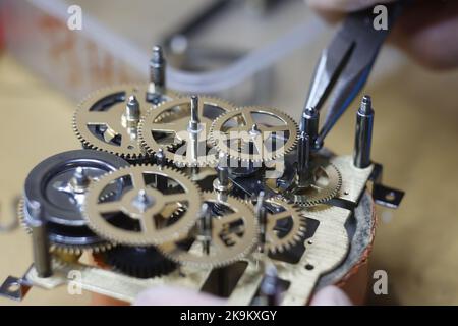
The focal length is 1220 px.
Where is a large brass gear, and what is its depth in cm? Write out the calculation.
Location: (145, 206)
Edge pixels: (84, 214), (201, 199)
Size in pixels = sqrt((201 - 84)**2 + (214 - 199)**2) = 118 px
Real size ~ 4.1 cm
Depth = focal length * real size / size in pixels = 1220 * 4.1 / 118 = 42.4 cm
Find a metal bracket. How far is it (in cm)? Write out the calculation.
Location: (384, 191)
Edge pixels: (374, 164), (395, 208)
Size in pixels = sqrt((395 - 374)**2 + (208 - 164)**2) = 49 px
Real size ~ 2.0 cm
Depth = focal length * real size / size in pixels = 1220 * 2.0 / 49 = 49.8 cm
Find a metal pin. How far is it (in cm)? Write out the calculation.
Location: (40, 240)
Edge pixels: (34, 201), (45, 276)
Size in pixels = sqrt((45 - 34)**2 + (276 - 201)**2) = 76 px
Real size ~ 2.6 cm
Depth = focal length * real size / size in pixels = 1220 * 2.6 / 76 = 41.7 cm
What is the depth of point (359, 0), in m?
0.53
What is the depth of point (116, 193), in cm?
43.8
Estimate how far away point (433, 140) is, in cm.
63.3
